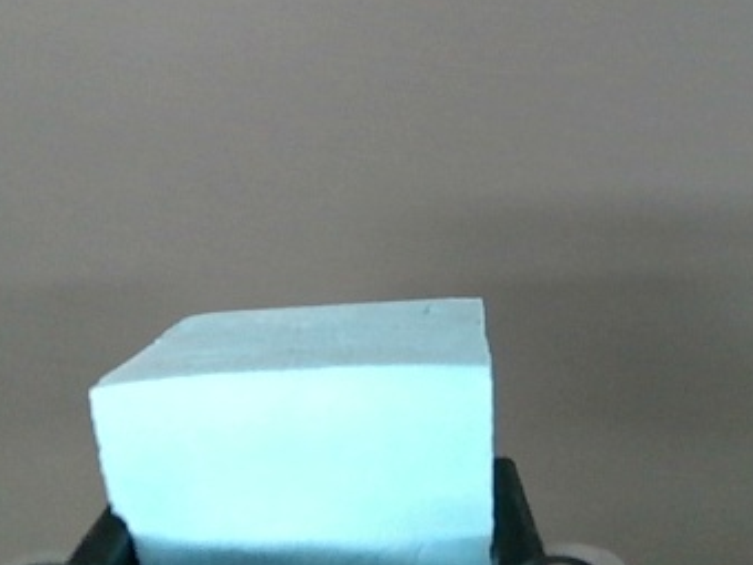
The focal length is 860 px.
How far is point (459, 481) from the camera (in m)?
0.127
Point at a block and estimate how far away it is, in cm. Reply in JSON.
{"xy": [297, 453], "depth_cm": 12.8}
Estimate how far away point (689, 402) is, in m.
0.387
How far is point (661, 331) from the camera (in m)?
0.380
